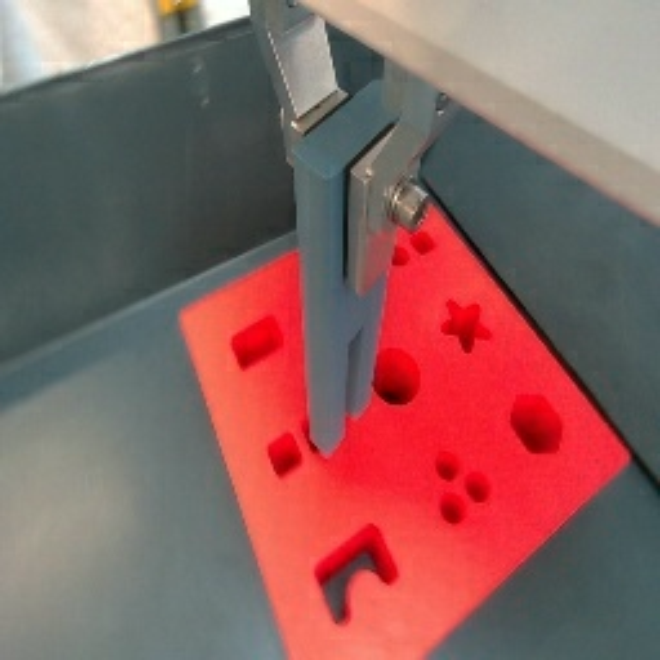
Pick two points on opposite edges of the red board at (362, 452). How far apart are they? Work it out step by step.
Actual size ≈ 23.5 cm
Edges: (237, 494), (573, 382)
Size in the image = sqrt((573 - 237)^2 + (494 - 382)^2) = 354 px
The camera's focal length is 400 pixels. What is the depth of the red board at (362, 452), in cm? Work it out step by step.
Distance from the camera = focal length * actual size / size in the image = 400 * 23.5 / 354 = 26.6 cm
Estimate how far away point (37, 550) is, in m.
0.278
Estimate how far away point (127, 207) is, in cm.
32.6
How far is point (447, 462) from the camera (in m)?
0.261
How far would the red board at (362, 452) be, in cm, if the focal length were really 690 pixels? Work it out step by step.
Distance from the camera = focal length * actual size / size in the image = 690 * 23.5 / 354 = 45.8 cm
